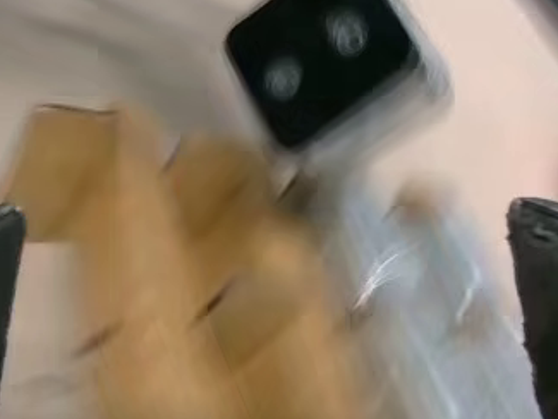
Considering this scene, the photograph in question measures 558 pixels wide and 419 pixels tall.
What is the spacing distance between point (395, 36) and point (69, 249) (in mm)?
98

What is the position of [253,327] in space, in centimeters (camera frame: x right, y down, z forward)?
(-0.7, 2.9, 16.8)

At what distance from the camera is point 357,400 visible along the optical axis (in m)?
0.17

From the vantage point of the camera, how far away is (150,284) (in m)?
0.16

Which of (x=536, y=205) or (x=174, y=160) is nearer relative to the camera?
(x=536, y=205)

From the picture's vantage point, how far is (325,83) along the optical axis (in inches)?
6.32

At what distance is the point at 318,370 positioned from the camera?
0.547 ft

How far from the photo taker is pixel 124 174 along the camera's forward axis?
171 mm

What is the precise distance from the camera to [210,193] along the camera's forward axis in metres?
0.19

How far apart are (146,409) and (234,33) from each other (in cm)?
9.0

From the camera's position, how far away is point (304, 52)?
0.16 m

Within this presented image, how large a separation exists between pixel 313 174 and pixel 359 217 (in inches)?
0.73

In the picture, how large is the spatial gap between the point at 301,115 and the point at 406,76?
2.5 centimetres

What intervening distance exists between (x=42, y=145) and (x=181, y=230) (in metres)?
0.04

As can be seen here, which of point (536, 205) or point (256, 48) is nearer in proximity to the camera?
point (536, 205)

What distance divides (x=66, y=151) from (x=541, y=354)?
11.8cm

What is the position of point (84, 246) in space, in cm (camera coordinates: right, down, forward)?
(-5.0, 0.9, 17.1)

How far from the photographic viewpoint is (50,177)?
6.59 inches

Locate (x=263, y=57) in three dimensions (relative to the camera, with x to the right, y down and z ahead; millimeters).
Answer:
(-4, -37, 164)

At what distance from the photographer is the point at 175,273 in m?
0.16
